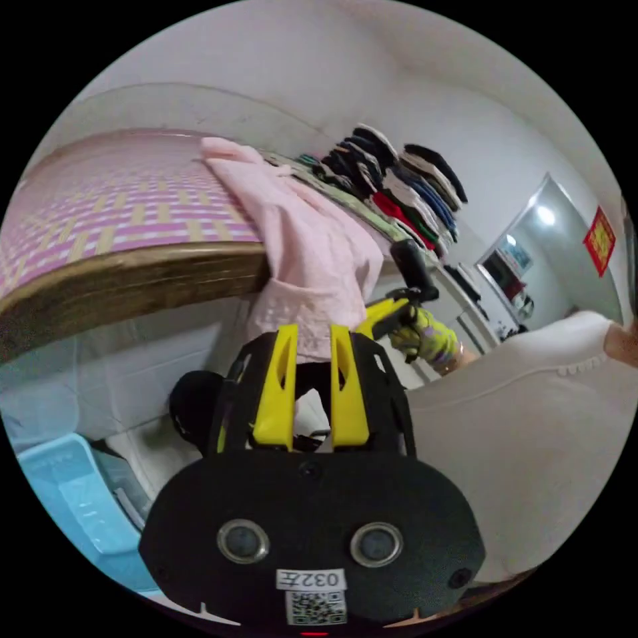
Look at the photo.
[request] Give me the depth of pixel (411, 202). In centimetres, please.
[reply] Approx. 59.2 cm.
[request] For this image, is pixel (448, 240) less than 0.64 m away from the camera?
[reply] Nope.
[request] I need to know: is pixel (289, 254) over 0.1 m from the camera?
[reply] Yep.
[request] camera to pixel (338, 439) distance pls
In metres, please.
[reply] Approx. 0.059 m.
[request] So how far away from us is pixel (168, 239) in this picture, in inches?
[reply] Approx. 4.7 in.
